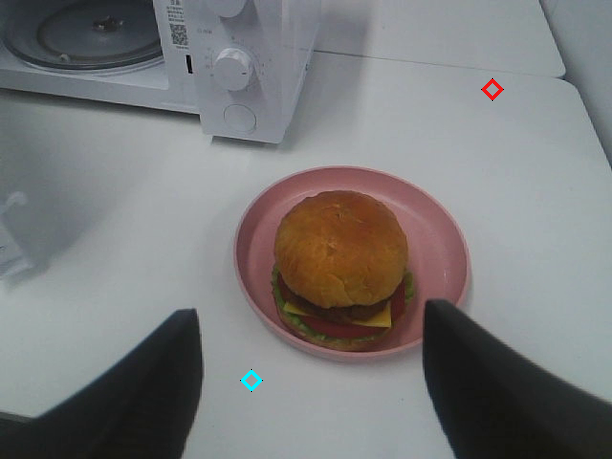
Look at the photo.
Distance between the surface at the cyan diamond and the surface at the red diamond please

50.6 cm

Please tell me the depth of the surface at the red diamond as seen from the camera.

65.3 cm

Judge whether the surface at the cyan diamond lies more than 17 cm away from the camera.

yes

